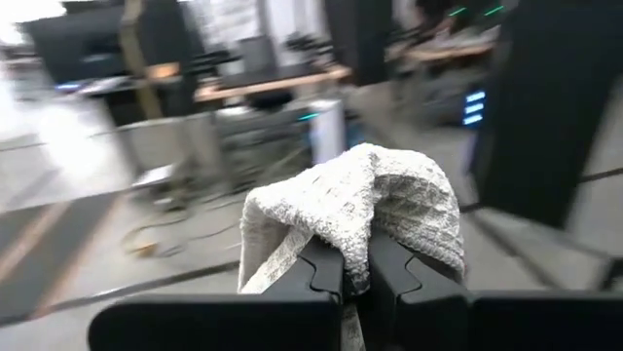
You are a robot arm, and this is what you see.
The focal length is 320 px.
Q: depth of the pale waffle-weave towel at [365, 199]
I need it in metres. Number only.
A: 0.09
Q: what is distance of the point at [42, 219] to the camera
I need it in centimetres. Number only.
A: 282
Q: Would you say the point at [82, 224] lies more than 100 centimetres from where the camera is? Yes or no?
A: yes
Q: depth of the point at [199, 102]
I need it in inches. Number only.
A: 104
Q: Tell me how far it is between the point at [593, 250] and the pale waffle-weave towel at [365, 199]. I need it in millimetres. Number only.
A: 2291
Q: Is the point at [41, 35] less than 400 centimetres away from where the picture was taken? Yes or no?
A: yes
